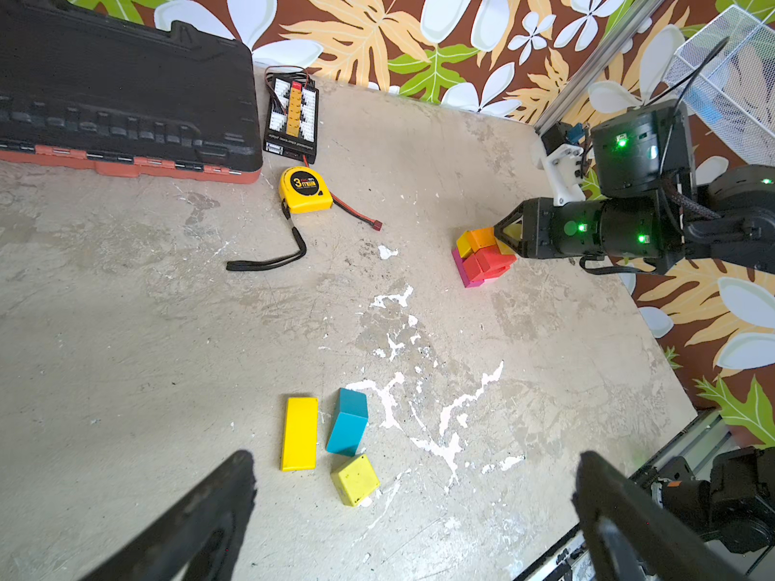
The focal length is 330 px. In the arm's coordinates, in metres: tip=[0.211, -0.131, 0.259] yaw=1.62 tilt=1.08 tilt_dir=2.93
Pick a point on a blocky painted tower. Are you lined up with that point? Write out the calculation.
Blocky painted tower: pixel (482, 256)
Spot straight below the gripper: (287, 498)
Offset right in the picture ≈ 0.199 m
Offset up in the picture ≈ 0.266 m
Picture right, in the arm's axes = (cos(yaw), sin(yaw)) = (cos(1.62), sin(1.62)) = (-0.049, 0.999)
Picture up, in the arm's axes = (-sin(yaw), cos(yaw)) = (-0.999, -0.049)
Move = offset right · picture right + offset up · picture up = 0.199 · (-0.049, 0.999) + 0.266 · (-0.999, -0.049) = (-0.275, 0.186) m
New position = tip + move = (0.211, -0.131) + (-0.275, 0.186) = (-0.064, 0.055) m
Length of the move = √((-0.275)² + 0.186²) = 0.332 m
Lined up (within 0.02 m)? 0.332 ≥ 0.02, so no
